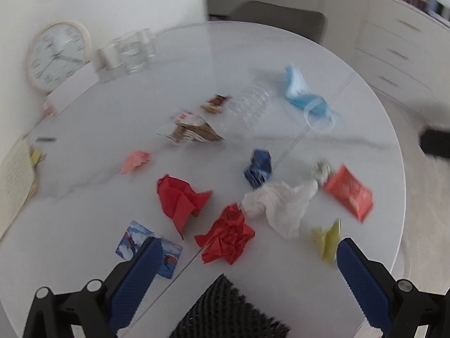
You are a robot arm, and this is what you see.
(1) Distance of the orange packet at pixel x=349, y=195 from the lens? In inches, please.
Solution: roughly 11.4 inches
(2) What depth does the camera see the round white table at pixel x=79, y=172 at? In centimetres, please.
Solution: roughly 35.4 centimetres
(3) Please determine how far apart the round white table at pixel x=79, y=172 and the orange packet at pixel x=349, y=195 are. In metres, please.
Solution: roughly 0.517 metres
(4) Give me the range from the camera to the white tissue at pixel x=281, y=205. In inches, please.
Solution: roughly 11.6 inches
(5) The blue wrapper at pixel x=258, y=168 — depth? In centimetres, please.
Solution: roughly 32.0 centimetres
